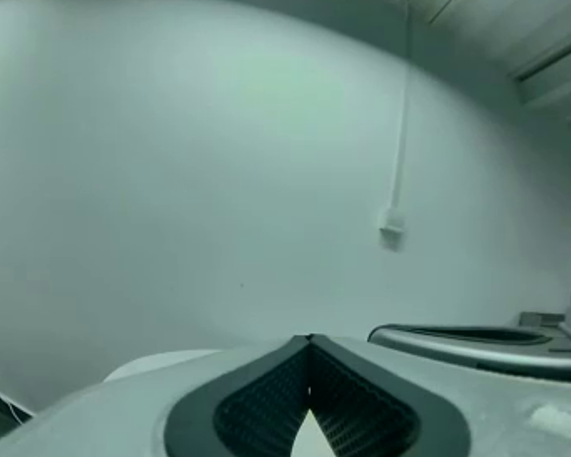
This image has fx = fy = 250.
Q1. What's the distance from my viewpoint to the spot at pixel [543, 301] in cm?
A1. 110.4 cm

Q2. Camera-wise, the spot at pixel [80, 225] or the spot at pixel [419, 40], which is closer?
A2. the spot at pixel [80, 225]

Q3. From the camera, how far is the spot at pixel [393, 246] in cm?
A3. 97.4 cm

